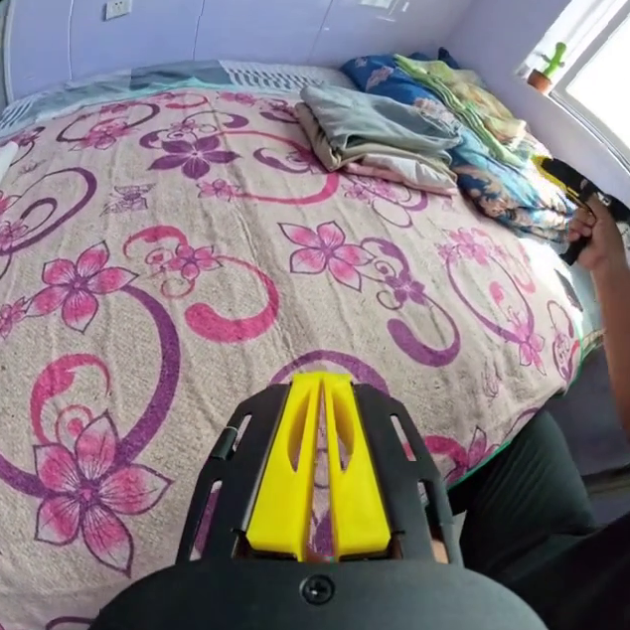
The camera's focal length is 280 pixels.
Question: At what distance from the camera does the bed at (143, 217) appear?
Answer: 35.8 cm

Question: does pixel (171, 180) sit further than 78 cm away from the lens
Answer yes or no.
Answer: no

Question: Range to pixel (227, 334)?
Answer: 29.1 cm

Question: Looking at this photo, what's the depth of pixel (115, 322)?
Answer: 26.0 cm

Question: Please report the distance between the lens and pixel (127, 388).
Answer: 22.6 cm

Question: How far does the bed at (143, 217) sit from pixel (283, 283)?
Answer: 23.6 cm

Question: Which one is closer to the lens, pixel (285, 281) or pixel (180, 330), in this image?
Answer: pixel (180, 330)

